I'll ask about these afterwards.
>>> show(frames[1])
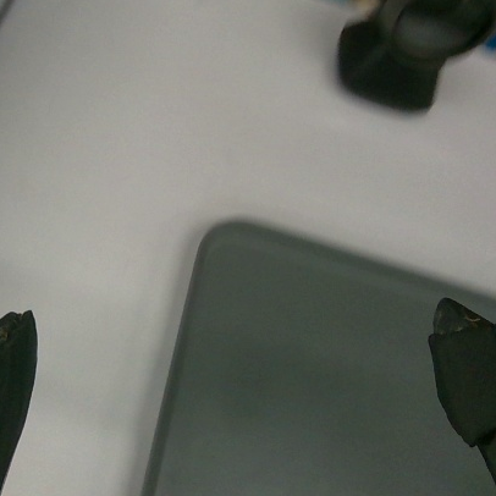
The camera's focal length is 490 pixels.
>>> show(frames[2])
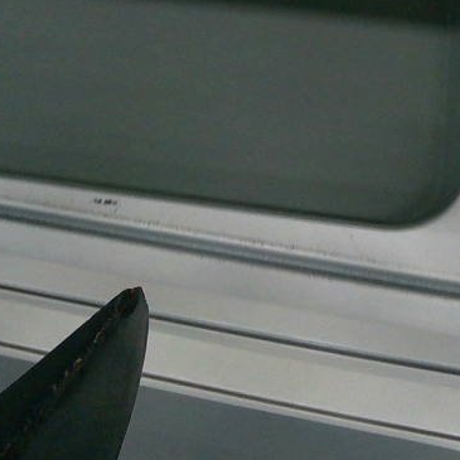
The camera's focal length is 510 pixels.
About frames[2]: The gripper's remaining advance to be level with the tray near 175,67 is 7 inches.
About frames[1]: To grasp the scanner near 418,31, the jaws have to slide right.
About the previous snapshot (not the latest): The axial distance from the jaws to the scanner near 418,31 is 13 inches.
